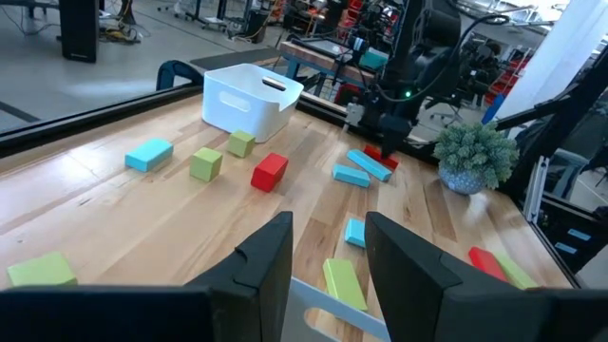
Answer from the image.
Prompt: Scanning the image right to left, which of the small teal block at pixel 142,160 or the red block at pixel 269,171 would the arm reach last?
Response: the small teal block

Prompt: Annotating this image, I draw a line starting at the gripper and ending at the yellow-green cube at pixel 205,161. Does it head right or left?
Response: left

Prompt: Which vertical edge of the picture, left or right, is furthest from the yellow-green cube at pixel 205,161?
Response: right

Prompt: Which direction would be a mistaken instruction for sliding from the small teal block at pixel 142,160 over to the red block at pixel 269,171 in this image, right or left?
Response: left

